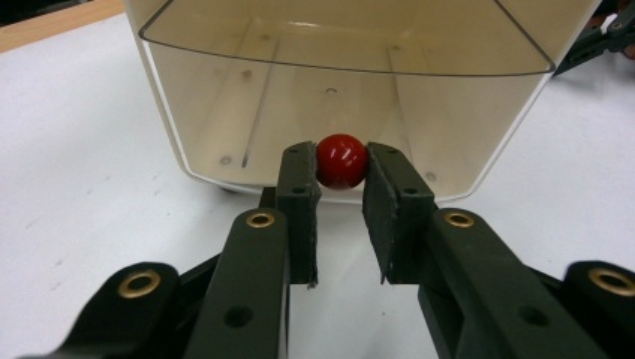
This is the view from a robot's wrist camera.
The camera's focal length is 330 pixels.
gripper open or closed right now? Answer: partly closed, holding a small round object
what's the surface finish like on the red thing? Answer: It's smooth and glossy, with bright highlights from the light.
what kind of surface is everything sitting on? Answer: a white tabletop
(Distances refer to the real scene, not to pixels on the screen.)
I'm wondering how far the spot at (x=50, y=141) is from the spot at (x=569, y=207). Answer: 0.280 metres
